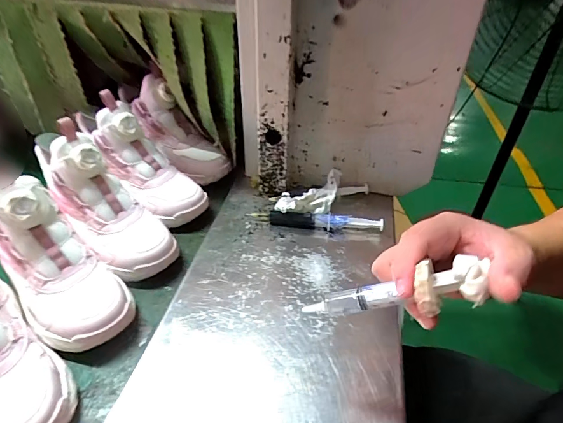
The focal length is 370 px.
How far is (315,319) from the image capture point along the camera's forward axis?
37.9cm

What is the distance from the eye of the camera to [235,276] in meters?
0.422

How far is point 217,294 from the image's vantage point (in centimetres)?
40.2

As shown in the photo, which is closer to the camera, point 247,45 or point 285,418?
point 285,418

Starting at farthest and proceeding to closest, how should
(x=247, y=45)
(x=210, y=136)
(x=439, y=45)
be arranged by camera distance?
(x=210, y=136), (x=247, y=45), (x=439, y=45)

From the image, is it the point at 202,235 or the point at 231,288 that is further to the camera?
the point at 202,235

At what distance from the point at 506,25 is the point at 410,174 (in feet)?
2.600

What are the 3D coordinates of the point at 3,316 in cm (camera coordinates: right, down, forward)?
(-24.5, 9.2, 32.6)

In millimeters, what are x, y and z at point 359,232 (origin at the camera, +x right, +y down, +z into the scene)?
(103, 28, 486)

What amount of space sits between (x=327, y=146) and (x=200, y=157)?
20.8cm

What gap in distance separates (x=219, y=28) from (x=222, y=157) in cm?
19.0

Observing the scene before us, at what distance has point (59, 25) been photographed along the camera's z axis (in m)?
0.509

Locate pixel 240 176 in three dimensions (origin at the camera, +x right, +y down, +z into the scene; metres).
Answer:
(-0.064, -0.054, 0.580)

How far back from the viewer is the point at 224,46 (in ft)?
1.542

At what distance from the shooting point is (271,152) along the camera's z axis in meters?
0.499

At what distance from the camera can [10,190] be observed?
0.358 metres

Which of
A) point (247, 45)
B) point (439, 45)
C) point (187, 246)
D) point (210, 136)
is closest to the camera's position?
point (439, 45)

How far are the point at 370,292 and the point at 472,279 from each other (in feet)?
0.217

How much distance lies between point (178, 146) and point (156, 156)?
7.3 cm

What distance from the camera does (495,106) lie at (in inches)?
47.01

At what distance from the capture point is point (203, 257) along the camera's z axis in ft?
1.461

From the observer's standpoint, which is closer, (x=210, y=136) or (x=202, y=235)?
(x=202, y=235)

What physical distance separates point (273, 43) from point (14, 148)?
21.64 inches
